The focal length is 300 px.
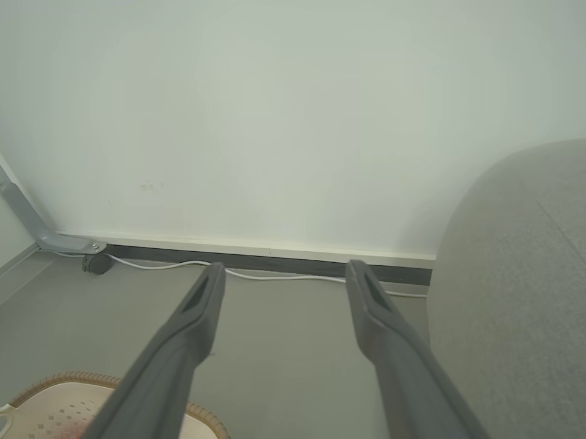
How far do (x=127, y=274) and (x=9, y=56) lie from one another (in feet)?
1.687

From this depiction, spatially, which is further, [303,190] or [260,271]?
[260,271]

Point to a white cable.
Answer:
[270, 278]

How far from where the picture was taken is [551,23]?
37.4 cm

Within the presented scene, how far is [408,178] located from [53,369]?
74.9 centimetres

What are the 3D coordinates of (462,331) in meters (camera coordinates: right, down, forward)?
(0.159, 0.106, 0.279)

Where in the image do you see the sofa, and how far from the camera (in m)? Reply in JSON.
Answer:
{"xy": [562, 274], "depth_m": 0.182}

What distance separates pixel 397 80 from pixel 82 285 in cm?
83.5

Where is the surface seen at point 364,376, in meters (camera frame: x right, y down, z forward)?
(0.116, 0.256, 0.475)

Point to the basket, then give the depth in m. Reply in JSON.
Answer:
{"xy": [55, 408], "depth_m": 0.339}

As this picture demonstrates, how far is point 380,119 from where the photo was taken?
0.484 metres

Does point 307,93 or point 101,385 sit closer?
point 101,385

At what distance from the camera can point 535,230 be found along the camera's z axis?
0.730 feet

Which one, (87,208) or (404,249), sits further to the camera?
(87,208)

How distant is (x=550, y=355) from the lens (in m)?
0.161

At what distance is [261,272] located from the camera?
71.3 cm

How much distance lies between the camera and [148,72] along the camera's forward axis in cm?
51.9

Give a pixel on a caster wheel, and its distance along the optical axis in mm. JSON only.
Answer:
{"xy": [97, 263], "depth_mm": 760}

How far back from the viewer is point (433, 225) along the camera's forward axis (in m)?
0.572

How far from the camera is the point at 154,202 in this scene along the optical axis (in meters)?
0.688

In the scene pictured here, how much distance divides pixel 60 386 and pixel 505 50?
0.708 metres
